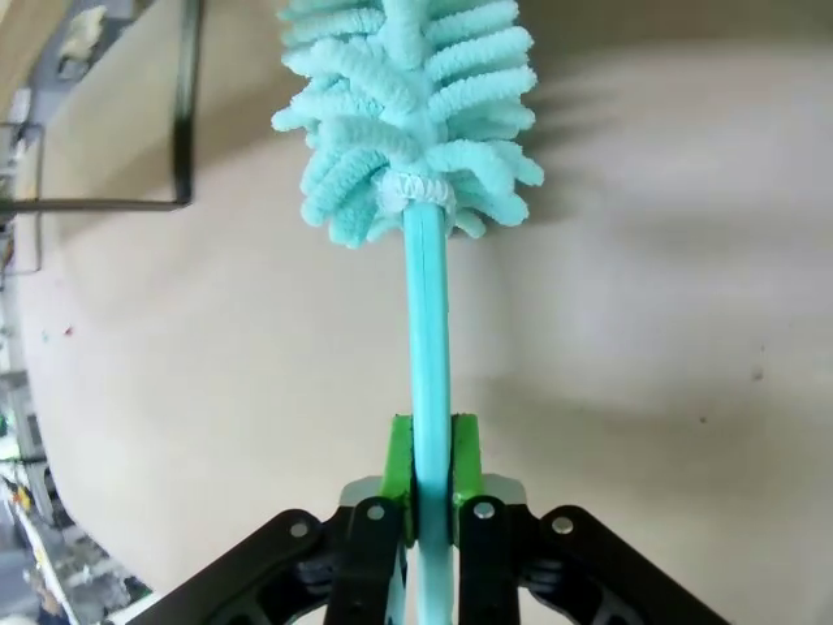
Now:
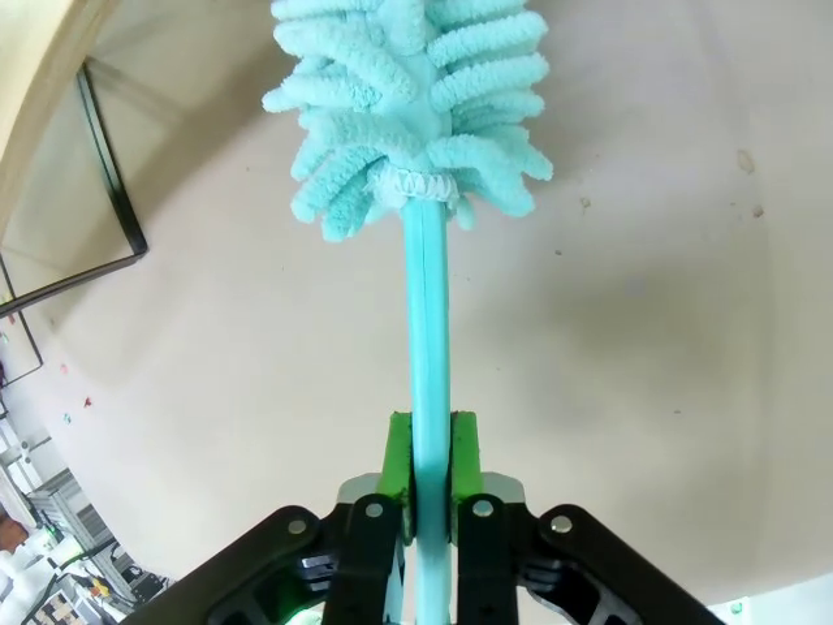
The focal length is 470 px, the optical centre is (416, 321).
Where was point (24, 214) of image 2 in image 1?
[78, 108]
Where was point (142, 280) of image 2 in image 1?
[172, 233]
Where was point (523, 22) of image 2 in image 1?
moved
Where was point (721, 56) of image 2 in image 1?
out of view
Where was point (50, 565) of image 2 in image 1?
out of view
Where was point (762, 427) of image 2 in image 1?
out of view
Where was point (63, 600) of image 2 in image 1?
out of view
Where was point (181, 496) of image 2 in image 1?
[131, 472]
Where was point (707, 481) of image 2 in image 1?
out of view
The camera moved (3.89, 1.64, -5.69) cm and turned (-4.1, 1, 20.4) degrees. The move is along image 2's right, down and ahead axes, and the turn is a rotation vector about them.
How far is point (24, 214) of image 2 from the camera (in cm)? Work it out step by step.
Match in image 1: (78, 108)
Lens distortion: too large to triangulate
Estimated depth ≈ 42.0 cm
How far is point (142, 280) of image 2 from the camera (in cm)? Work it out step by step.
Match in image 1: (172, 233)
Lens distortion: too large to triangulate
Estimated depth ≈ 34.5 cm
